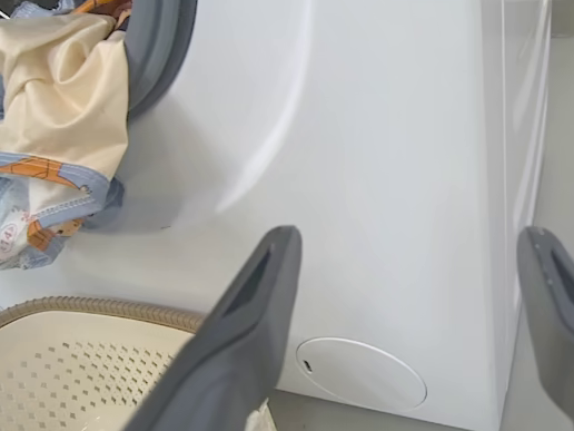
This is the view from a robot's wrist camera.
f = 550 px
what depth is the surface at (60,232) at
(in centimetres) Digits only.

36.6

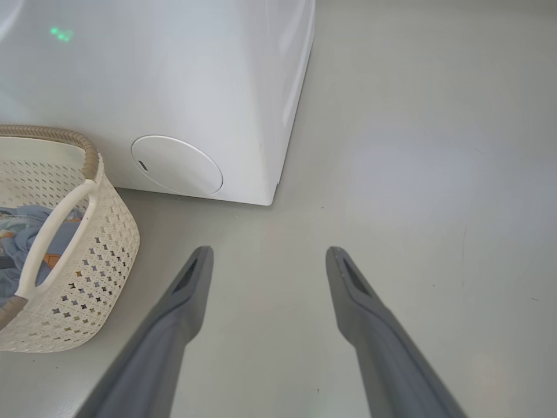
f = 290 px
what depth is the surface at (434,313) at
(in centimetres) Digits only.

30.9

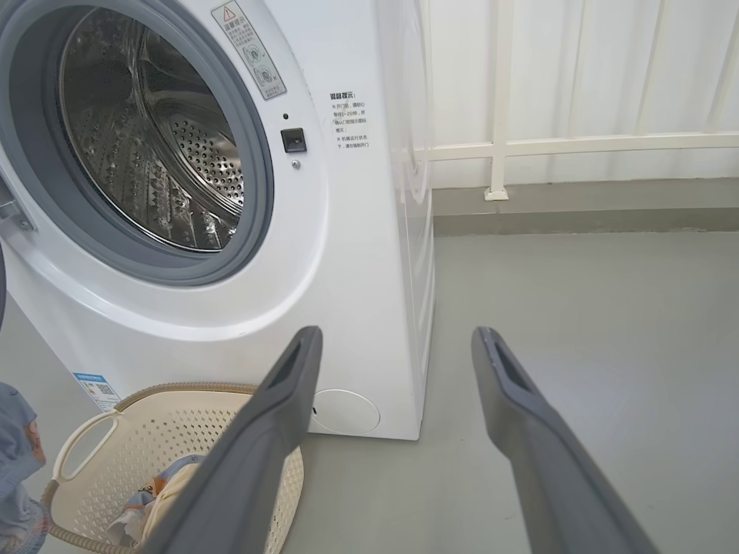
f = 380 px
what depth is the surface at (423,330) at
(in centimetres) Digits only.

62.2

